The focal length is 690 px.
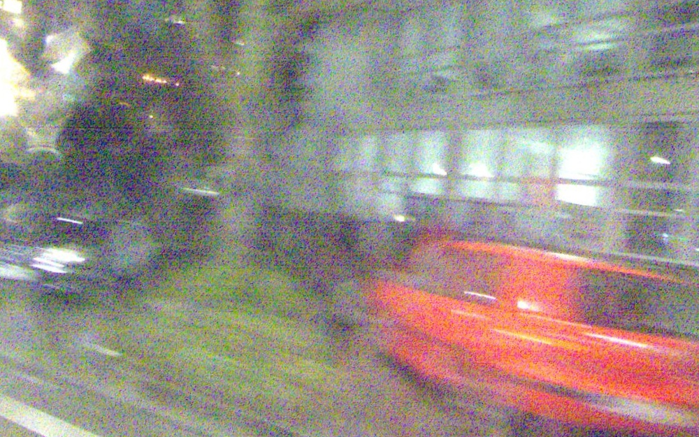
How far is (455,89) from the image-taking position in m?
19.7

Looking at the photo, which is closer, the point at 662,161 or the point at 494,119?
the point at 662,161

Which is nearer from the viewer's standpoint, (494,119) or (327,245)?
(494,119)

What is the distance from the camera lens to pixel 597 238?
15.1 m

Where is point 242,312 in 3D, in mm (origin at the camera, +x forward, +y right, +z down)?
(7387, -1145, 964)

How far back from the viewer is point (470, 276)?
5.74 metres

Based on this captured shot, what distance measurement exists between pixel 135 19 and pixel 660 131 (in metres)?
12.4

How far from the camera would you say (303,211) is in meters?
25.4

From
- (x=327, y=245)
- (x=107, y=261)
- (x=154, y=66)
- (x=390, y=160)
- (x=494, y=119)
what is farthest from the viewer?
(x=390, y=160)

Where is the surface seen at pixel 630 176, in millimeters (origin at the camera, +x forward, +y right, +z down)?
(14638, 5998, -871)

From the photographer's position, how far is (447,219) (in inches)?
760

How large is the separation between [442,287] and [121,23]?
40.6ft

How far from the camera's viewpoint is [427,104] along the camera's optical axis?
20.8 m

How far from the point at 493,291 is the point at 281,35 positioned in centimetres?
462

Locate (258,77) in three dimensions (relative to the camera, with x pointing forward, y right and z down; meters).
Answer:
(8.89, -1.17, -1.74)

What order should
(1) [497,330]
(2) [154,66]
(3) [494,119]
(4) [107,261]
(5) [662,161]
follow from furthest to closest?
(3) [494,119]
(5) [662,161]
(2) [154,66]
(4) [107,261]
(1) [497,330]

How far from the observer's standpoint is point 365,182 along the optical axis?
26.7 metres

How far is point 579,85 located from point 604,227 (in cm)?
335

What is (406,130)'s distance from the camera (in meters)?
21.7

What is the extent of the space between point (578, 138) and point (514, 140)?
8.88 feet

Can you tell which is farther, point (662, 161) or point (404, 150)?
point (404, 150)

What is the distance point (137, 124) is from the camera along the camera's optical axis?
14.9 m

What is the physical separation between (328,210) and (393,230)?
7.03 metres
